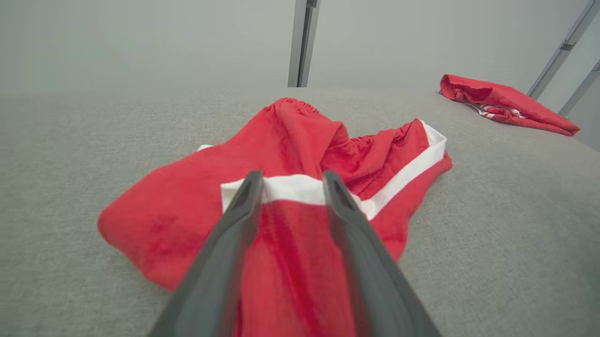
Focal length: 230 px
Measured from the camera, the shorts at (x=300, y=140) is 0.17 metres away.
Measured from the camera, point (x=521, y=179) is 0.26 metres away.
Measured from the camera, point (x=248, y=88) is 0.69 metres away.
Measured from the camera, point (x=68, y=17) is 0.48 metres away.
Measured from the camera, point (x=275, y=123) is 0.20 metres away.
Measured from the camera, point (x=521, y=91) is 0.95 metres away.
